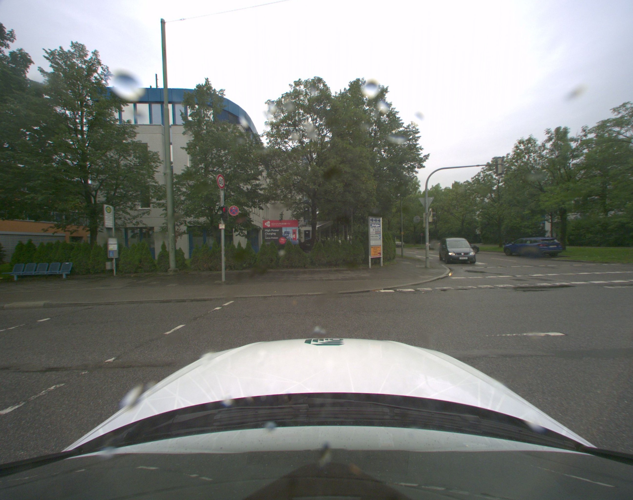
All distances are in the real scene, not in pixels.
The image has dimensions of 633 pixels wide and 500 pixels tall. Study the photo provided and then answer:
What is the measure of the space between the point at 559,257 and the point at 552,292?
1512cm

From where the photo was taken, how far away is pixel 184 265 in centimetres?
1262

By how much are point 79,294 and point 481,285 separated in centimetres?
1410

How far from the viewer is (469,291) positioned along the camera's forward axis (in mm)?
7467

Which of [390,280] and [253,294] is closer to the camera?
[253,294]

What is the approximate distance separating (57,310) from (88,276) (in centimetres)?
702

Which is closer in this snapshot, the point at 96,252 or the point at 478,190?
the point at 96,252

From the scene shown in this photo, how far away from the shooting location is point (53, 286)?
32.7 feet

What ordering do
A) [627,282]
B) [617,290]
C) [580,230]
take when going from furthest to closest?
[580,230]
[627,282]
[617,290]

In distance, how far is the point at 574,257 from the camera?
16.5m

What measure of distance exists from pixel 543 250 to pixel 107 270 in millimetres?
29521

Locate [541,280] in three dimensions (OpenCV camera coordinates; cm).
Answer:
(837, 119, 898)

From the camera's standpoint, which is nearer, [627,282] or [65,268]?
[627,282]

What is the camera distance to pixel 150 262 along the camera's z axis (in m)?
12.3

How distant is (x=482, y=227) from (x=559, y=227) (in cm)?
2370

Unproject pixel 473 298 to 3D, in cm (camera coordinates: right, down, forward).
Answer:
(409, 133, 636)

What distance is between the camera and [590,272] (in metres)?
10.5

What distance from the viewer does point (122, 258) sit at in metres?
12.1

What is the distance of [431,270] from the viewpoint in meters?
12.3

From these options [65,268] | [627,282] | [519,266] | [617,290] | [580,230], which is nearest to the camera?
[617,290]

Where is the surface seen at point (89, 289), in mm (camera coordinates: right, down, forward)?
(-8988, 1555, 9179)

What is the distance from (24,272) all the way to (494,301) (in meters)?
19.3

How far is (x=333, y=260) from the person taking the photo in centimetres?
1287
